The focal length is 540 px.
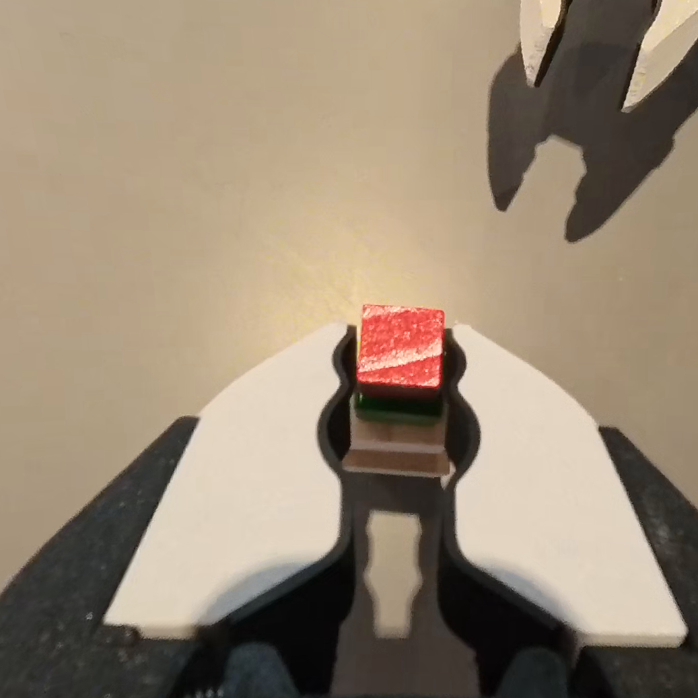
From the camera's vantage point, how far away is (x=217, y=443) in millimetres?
90

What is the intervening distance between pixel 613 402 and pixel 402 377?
7.09 inches

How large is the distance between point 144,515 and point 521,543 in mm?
52

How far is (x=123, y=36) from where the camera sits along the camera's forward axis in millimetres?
321

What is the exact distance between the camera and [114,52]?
318mm

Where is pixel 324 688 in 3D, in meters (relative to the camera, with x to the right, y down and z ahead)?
(-0.009, 0.149, 0.232)

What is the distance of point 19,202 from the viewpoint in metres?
0.297

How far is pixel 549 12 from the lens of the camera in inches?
8.10

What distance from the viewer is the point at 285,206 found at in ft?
0.960

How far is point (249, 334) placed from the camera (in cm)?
27.5

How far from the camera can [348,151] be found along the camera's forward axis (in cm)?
30.0

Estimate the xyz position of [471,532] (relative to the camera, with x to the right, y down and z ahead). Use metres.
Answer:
(0.017, 0.025, 0.072)

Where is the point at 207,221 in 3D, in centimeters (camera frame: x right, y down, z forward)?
(-7.0, -6.4, 29.1)

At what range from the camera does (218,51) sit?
1.042 ft
